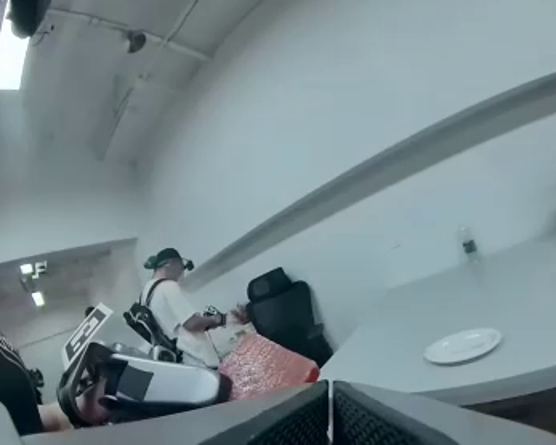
[INFO] lens-to-surface at <548, 194> distance: 0.745 meters.
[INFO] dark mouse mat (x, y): No dark mouse mat in this image.
[INFO] estimated depth of the plate: 0.389 meters.
[INFO] 3D dist the surface at <492, 178> to the surface at <502, 116>: 0.338 meters.
